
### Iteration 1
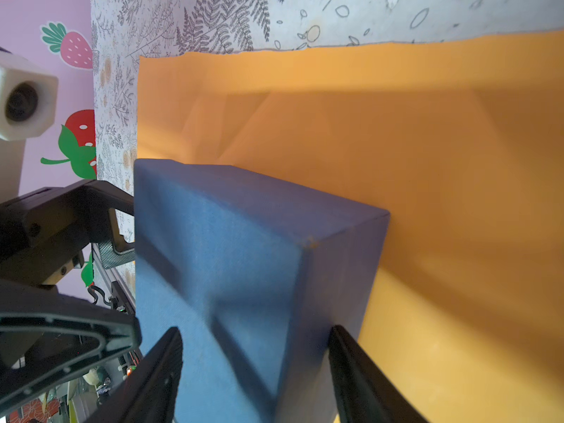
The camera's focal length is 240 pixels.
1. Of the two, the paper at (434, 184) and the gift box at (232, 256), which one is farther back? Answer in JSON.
{"value": "paper"}
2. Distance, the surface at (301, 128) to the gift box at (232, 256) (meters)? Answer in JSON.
{"value_m": 0.094}
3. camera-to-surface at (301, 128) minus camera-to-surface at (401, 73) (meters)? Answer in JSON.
{"value_m": 0.035}

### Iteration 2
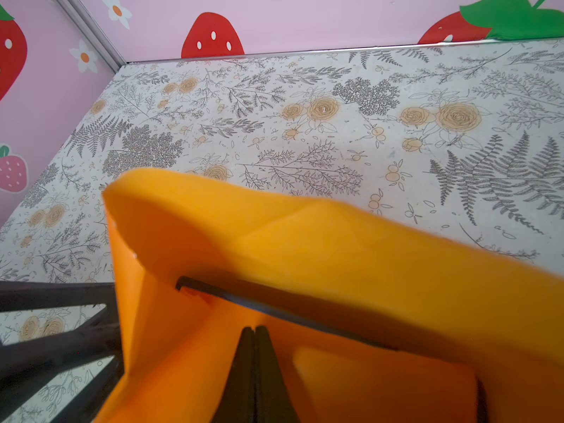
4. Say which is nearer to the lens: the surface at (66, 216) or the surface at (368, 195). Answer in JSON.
{"value": "surface at (368, 195)"}
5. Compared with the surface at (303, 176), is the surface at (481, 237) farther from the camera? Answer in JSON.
{"value": false}
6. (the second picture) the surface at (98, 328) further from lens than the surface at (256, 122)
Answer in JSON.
{"value": false}
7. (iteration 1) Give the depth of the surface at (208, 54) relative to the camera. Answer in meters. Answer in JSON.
{"value_m": 0.196}
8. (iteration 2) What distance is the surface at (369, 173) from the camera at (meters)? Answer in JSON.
{"value_m": 0.272}
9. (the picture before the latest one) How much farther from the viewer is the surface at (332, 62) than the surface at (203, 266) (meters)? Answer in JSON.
{"value_m": 0.035}
